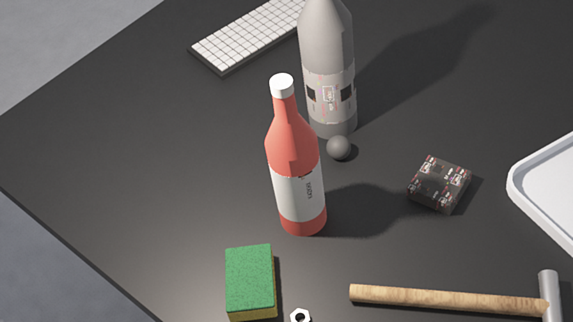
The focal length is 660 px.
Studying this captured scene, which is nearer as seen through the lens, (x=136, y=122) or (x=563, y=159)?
(x=563, y=159)

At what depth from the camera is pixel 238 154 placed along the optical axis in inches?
47.11

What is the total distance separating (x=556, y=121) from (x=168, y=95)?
73.1 cm

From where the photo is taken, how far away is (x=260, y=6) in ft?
4.785

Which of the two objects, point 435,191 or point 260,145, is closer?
point 435,191

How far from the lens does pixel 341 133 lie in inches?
46.67

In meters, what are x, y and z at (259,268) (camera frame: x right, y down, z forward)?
(-0.041, 0.161, 0.992)

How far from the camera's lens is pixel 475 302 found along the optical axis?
92.6 cm

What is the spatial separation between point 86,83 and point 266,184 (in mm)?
495

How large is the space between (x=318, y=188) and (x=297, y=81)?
37.1cm

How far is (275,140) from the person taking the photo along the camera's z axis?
919 mm

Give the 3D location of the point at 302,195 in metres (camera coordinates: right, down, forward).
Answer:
(0.024, 0.051, 0.983)

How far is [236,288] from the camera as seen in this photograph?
97.4 cm

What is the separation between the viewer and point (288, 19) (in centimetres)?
141.6

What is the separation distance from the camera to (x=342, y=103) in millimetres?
1131

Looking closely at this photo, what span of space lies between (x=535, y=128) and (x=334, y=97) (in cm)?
36.0

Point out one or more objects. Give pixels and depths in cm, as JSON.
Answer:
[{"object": "hammer", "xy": [470, 300], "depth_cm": 92.8}, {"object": "keyboard", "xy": [248, 37], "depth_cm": 139.2}, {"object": "bottle", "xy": [295, 163], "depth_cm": 92.9}, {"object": "sponge", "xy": [250, 283], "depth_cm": 97.7}]

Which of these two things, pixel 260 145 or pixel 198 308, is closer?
pixel 198 308
